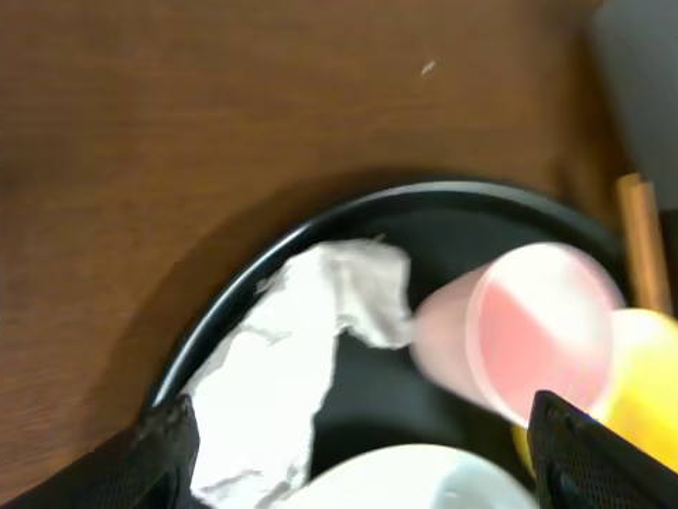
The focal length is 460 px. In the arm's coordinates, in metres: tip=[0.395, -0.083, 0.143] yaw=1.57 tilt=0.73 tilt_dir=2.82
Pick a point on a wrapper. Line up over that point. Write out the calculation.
Wrapper: at (284, 371)
Spot straight below the gripper: (288, 385)
Error right in the image ≈ -0.003 m
Error up in the image ≈ 0.007 m
Image right, in the arm's axes = (cos(yaw), sin(yaw)) = (cos(1.57), sin(1.57)) = (0.001, 1.000)
Image up, in the arm's axes = (-sin(yaw), cos(yaw)) = (-1.000, 0.001)
Move = error right * image right + error up * image up = -0.003 * (0.001, 1.000) + 0.007 * (-1.000, 0.001) = (-0.007, -0.003) m
Goal = tip + move = (0.395, -0.083) + (-0.007, -0.003) = (0.388, -0.086) m
Length of the move = sqrt((-0.007)^2 + (-0.003)^2) = 0.008 m
Lined up to begin with (within 0.02 m)? 0.008 < 0.02, so yes
